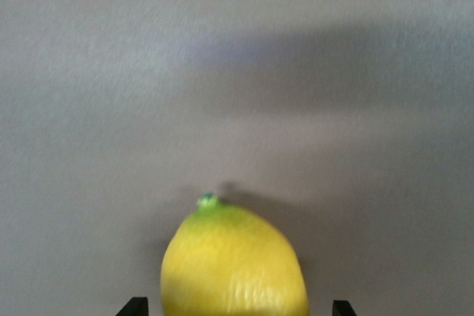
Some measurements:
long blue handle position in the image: not in view
jaw tip to the lemon distance: 0.048 metres
